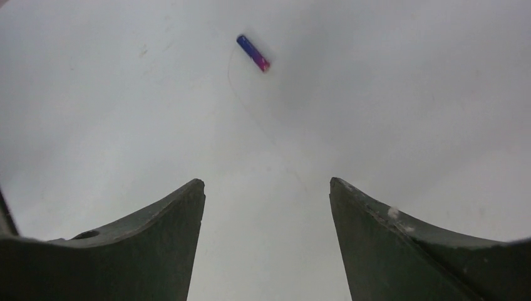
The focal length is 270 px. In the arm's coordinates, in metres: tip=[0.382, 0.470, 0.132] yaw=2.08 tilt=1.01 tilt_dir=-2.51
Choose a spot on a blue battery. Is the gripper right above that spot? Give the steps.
Blue battery: at (253, 52)
Spot straight below the gripper: (288, 182)
Offset right in the picture ≈ -0.033 m
Offset up in the picture ≈ 0.126 m
Picture right, in the arm's axes = (cos(yaw), sin(yaw)) = (cos(2.08), sin(2.08)) = (-0.487, 0.873)
Picture up, in the arm's axes = (-sin(yaw), cos(yaw)) = (-0.873, -0.487)
Move = offset right · picture right + offset up · picture up = -0.033 · (-0.487, 0.873) + 0.126 · (-0.873, -0.487) = (-0.094, -0.090) m
New position = tip + move = (0.382, 0.470) + (-0.094, -0.090) = (0.288, 0.380) m
Distance to move = √((-0.094)² + (-0.090)²) = 0.130 m
Lined up (within 0.02 m)? 0.130 ≥ 0.02, so no
